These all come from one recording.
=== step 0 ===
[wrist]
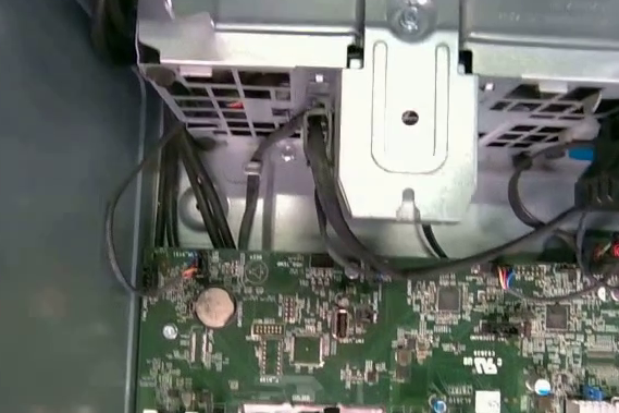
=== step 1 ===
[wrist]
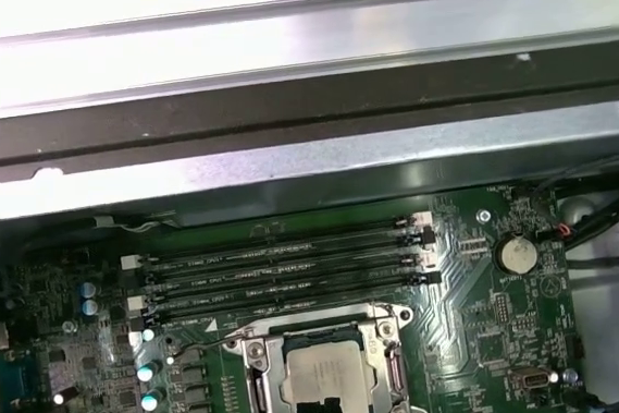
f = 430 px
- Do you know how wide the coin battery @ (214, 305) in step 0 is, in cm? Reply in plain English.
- Something like 2.1 cm.
